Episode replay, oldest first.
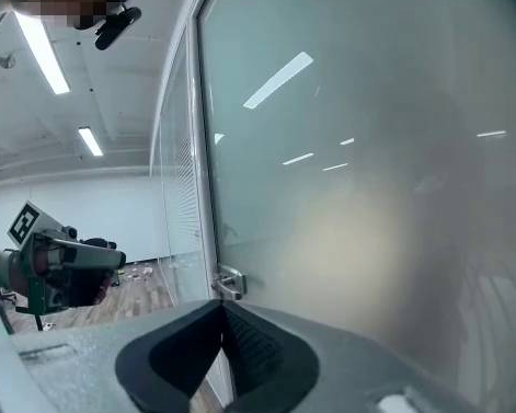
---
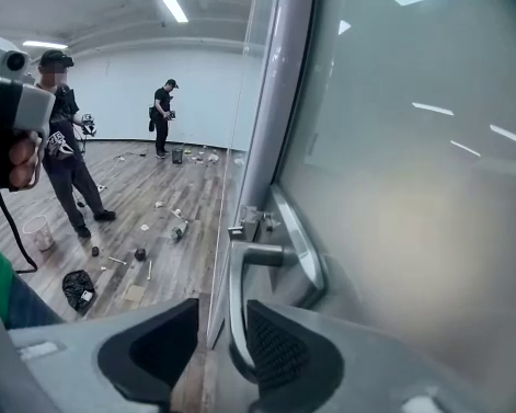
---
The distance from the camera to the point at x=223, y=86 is 3.5m.
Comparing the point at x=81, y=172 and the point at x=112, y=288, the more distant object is the point at x=81, y=172.
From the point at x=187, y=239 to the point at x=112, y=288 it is 0.8m.
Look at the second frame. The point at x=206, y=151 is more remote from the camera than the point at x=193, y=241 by 2.4m.
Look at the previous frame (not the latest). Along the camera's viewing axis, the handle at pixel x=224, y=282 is 0.5m out.
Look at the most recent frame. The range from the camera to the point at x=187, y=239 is 1.4m.
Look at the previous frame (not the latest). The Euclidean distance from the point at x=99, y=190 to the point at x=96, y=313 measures 3.3m.
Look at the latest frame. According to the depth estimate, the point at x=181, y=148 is 3.6m from the camera.
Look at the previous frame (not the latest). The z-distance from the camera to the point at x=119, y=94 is 2.0m.
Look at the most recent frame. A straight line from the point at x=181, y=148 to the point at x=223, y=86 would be 1.8m long.
